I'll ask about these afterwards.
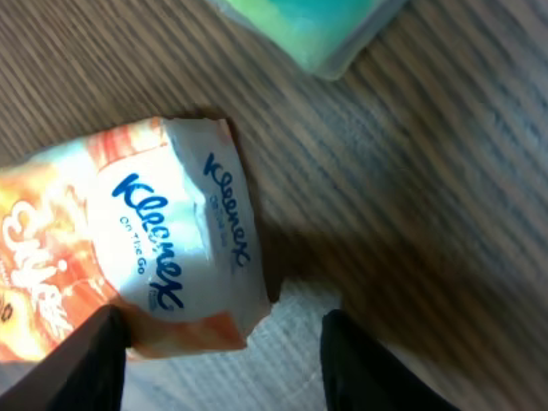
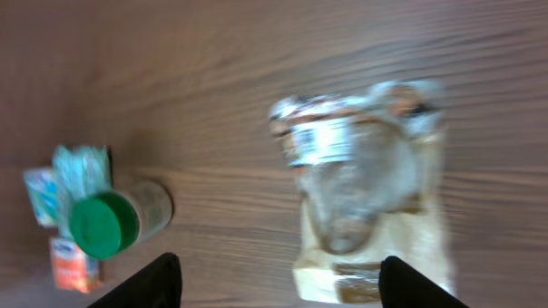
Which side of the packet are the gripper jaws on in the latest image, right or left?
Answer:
left
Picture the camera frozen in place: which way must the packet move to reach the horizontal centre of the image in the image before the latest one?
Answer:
right
